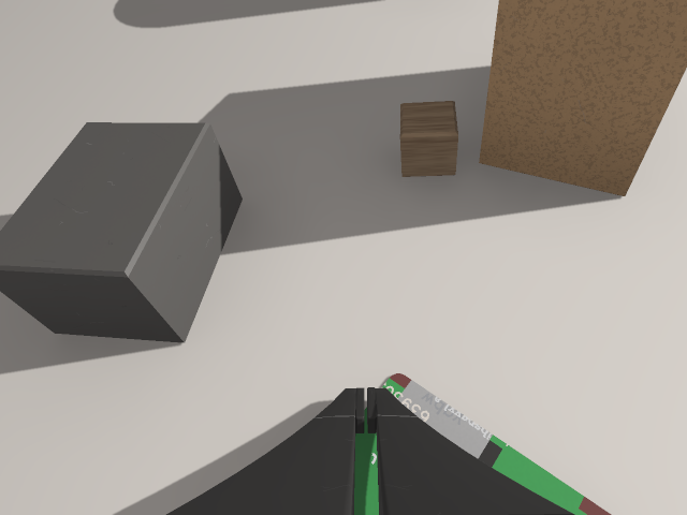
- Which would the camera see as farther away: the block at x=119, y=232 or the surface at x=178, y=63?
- the surface at x=178, y=63
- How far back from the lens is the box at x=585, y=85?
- 5.6 in
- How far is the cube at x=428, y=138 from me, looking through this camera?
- 6.7 in
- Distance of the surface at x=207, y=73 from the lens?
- 10.1 in
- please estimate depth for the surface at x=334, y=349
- 5.7 in
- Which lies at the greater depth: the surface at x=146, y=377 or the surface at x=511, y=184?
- the surface at x=511, y=184
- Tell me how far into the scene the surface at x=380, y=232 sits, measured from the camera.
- 6.7 in
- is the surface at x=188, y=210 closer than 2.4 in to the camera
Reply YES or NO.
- NO
